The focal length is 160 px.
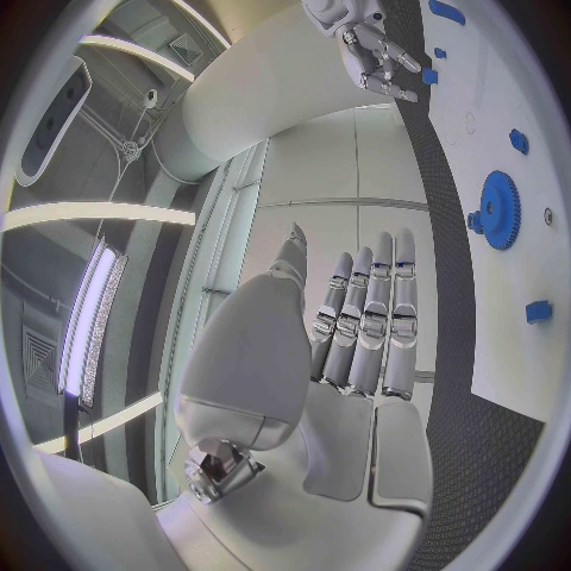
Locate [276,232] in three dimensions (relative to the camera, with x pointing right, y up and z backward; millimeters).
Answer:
(-83, 319, -1153)

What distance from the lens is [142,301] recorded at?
4.825 ft

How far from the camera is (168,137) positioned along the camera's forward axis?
1.04 metres

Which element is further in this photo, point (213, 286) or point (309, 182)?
point (213, 286)

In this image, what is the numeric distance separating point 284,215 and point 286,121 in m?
0.67

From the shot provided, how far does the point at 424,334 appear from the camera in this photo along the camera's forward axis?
0.65 metres

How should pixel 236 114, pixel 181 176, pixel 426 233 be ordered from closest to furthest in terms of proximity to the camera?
pixel 426 233
pixel 236 114
pixel 181 176

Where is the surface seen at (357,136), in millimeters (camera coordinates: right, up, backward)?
(544, 949, -997)

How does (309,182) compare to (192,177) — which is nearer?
(309,182)

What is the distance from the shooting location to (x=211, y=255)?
1.82 metres

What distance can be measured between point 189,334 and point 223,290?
2.002ft

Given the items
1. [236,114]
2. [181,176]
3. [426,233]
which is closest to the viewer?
[426,233]

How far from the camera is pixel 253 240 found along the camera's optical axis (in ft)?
4.08

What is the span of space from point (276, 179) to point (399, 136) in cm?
103.6

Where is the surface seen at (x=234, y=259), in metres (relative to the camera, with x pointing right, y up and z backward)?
(-0.565, 0.235, -1.673)

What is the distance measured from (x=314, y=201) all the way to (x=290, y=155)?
52.7 cm

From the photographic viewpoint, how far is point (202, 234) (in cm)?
169.0

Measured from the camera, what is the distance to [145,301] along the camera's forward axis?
1.50m

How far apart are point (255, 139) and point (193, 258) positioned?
46.43 inches

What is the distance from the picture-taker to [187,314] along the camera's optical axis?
162.4 cm

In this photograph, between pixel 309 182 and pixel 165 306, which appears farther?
pixel 165 306

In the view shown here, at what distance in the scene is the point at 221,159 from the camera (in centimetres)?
138.7

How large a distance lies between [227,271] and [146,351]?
50.83 inches
